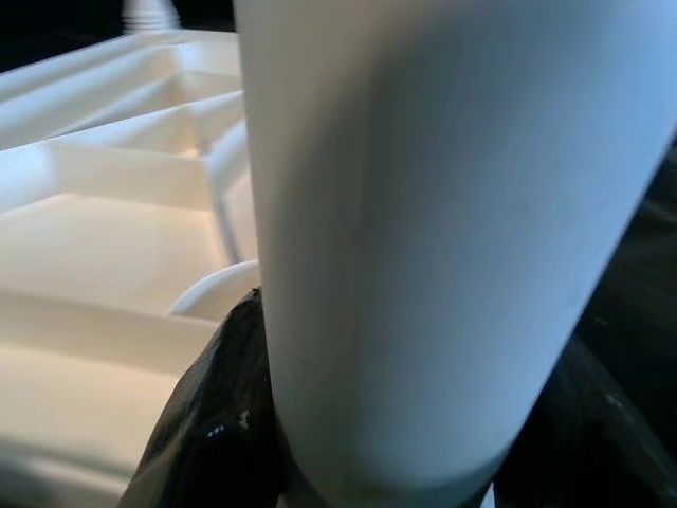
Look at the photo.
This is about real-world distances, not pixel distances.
direct distance the spot at (441, 196)–the spot at (600, 373) - 4 cm
true distance the spot at (355, 106) to the spot at (221, 372) - 4 cm
the spot at (499, 123) to the spot at (199, 363) dist - 5 cm
camera depth of the spot at (355, 106) - 4 cm
sensor-to-spot at (499, 123) distance - 4 cm
depth to the spot at (199, 363) - 7 cm
